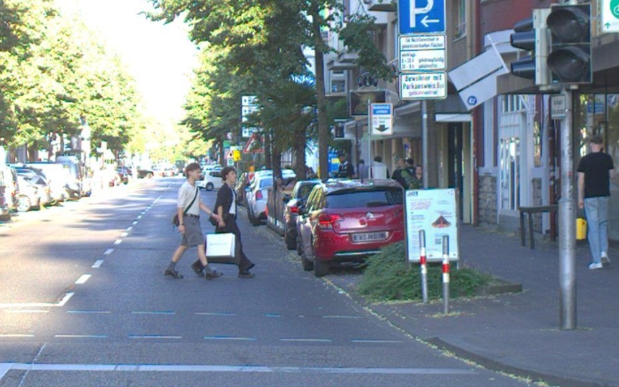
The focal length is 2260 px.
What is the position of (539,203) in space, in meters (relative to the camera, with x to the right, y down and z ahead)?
(4.90, 0.21, 48.51)

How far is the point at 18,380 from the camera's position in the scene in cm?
1649

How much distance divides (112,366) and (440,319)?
683 centimetres

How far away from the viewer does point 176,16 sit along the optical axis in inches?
2055

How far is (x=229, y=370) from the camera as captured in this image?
693 inches

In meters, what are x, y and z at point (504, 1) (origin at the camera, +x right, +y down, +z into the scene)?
(4.21, -4.13, 49.21)

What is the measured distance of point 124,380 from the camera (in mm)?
16602

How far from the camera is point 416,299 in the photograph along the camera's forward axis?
1077 inches

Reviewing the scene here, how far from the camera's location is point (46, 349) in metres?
19.3

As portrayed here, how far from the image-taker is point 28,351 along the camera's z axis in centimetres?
1901

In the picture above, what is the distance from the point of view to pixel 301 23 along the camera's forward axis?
52631mm

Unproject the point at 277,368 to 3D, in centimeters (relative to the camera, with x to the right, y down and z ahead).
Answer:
(-25, 138, 1800)

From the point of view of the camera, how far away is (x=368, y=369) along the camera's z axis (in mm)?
18019

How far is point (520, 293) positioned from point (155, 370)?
35.1ft
